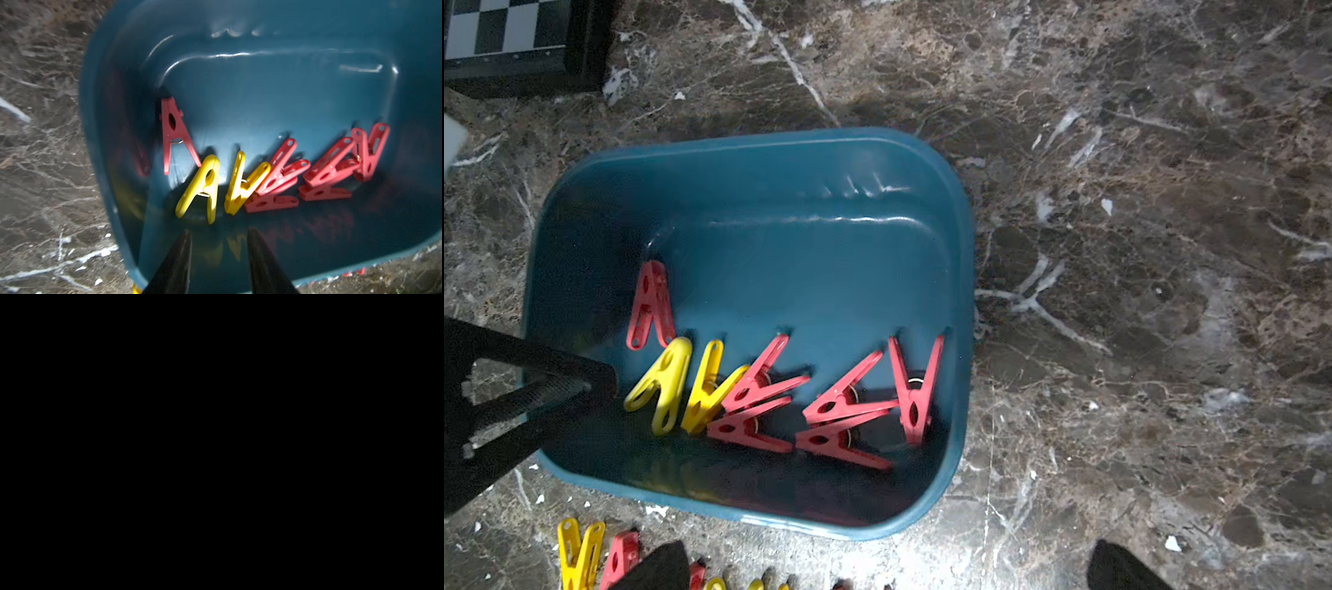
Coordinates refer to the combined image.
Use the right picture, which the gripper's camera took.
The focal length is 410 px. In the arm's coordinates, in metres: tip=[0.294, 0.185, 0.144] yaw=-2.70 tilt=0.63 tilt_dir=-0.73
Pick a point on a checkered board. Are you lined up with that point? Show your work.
Checkered board: at (507, 16)
Where the gripper would land if lowered straight down: (933, 488)
Offset right in the picture ≈ -0.318 m
Offset up in the picture ≈ 0.289 m
Picture right, in the arm's axes = (cos(yaw), sin(yaw)) = (cos(-2.70), sin(-2.70)) = (-0.904, -0.427)
Picture up, in the arm's axes = (-sin(yaw), cos(yaw)) = (0.427, -0.904)
Move = offset right × picture right + offset up × picture up = -0.318 × (-0.904, -0.427) + 0.289 × (0.427, -0.904) = (0.411, -0.125) m
New position = tip + move = (0.294, 0.185) + (0.411, -0.125) = (0.705, 0.060) m
Distance to move = √(0.411² + (-0.125)²) = 0.430 m
Lined up (within 0.02 m)? 0.430 ≥ 0.02, so no
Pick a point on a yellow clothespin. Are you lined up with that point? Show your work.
Yellow clothespin: at (661, 390)
Where the gripper would land if lowered straight down: (933, 488)
Offset right in the picture ≈ -0.181 m
Offset up in the picture ≈ 0.033 m
Picture right, in the arm's axes = (cos(yaw), sin(yaw)) = (cos(-2.70), sin(-2.70)) = (-0.904, -0.427)
Picture up, in the arm's axes = (-sin(yaw), cos(yaw)) = (0.427, -0.904)
Move = offset right × picture right + offset up × picture up = -0.181 × (-0.904, -0.427) + 0.033 × (0.427, -0.904) = (0.178, 0.047) m
New position = tip + move = (0.294, 0.185) + (0.178, 0.047) = (0.472, 0.232) m
Distance to move = √(0.178² + 0.047²) = 0.184 m
Lined up (within 0.02 m)? 0.184 ≥ 0.02, so no
